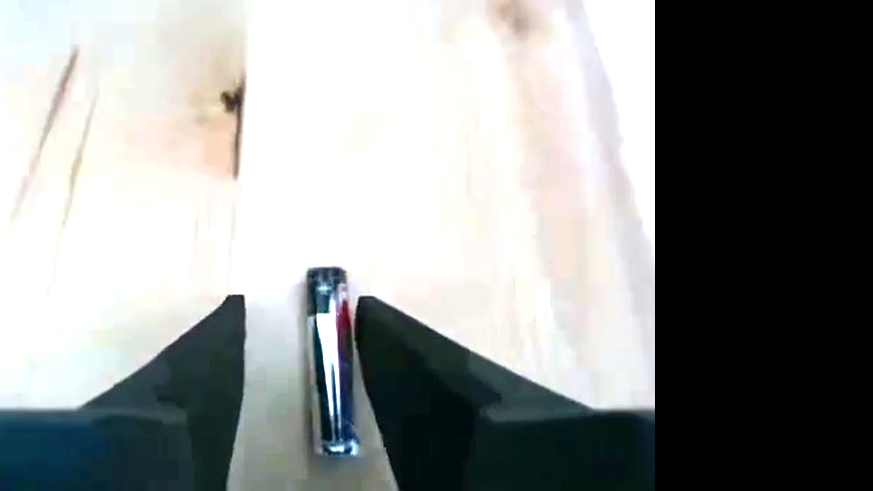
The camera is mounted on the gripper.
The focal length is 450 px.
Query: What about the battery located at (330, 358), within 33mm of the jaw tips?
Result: yes
